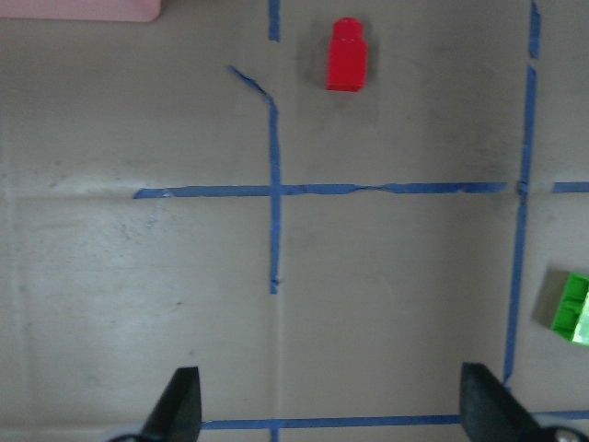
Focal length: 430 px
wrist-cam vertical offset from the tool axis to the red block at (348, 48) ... 17.9 cm up
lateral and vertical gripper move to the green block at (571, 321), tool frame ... 25.9 cm to the right and 7.0 cm down
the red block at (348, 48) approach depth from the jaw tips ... 21.8 cm
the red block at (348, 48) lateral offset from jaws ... 3.1 cm to the right
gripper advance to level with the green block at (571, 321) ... 25.5 cm
